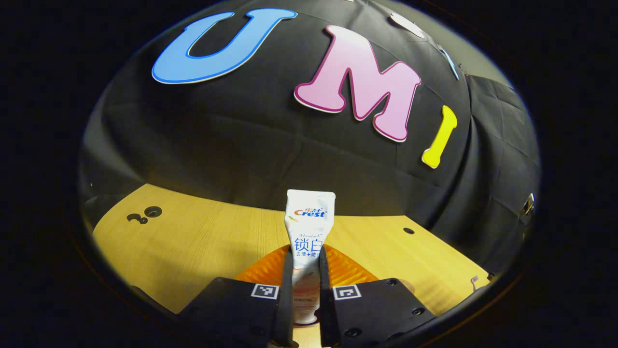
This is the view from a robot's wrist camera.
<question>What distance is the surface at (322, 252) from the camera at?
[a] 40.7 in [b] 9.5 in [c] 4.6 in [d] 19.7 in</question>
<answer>[c]</answer>
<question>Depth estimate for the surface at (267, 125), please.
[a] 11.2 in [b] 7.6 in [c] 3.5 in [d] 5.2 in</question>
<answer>[a]</answer>
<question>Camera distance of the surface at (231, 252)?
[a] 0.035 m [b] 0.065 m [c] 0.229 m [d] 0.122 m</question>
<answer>[c]</answer>
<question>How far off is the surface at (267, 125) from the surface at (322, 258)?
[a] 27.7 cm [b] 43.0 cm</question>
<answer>[a]</answer>
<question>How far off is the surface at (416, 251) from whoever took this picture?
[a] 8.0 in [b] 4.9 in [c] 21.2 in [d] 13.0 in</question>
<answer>[d]</answer>
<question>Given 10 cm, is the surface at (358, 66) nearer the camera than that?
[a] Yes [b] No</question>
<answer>[b]</answer>
